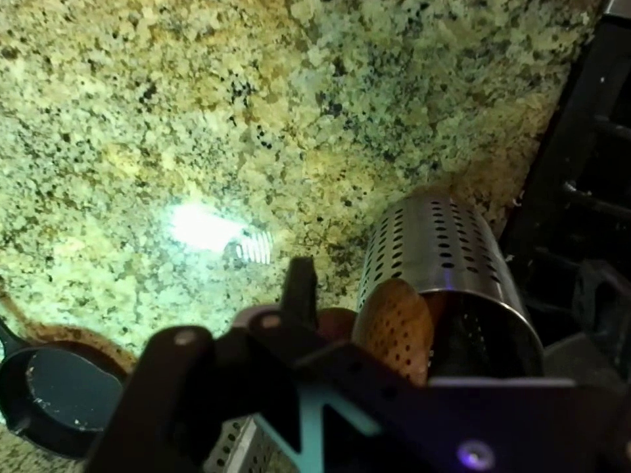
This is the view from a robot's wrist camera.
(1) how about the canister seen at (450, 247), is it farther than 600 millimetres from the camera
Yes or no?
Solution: No
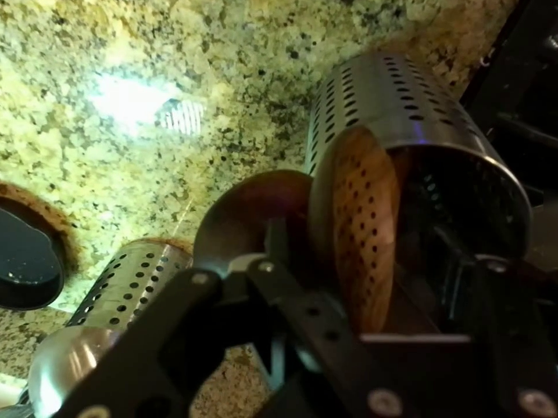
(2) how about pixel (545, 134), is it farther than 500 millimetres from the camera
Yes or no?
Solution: No
